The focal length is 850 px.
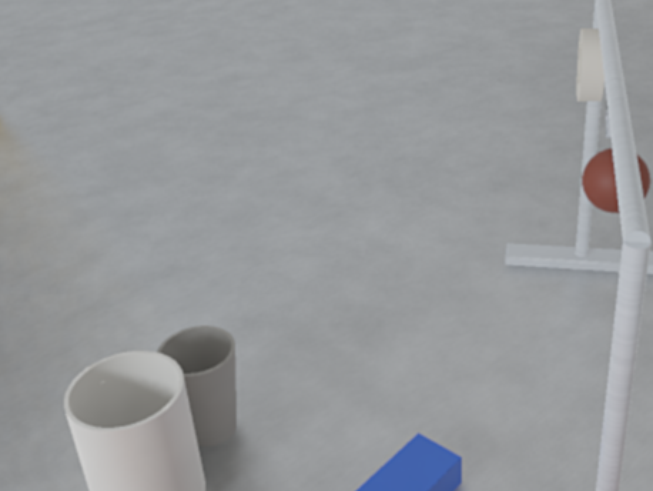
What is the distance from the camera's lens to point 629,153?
0.490 m

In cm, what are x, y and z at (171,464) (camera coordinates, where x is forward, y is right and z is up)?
(63.6, -11.4, -16.1)

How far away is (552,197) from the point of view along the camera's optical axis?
1.049 metres

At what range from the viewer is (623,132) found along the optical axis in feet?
1.689

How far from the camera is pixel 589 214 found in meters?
0.885

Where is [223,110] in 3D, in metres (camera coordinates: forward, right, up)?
(1.372, -0.167, 0.218)

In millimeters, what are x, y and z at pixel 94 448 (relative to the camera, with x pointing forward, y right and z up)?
(613, -165, -144)

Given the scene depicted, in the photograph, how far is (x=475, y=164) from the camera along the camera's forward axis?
44.90 inches

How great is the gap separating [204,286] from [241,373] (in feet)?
0.526

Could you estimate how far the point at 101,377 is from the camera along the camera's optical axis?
0.671 meters

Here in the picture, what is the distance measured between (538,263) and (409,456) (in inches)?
13.06

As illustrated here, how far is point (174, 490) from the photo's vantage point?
0.647 m

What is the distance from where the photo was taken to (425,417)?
744 millimetres

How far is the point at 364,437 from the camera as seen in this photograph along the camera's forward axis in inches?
28.73

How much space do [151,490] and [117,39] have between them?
51.17 inches
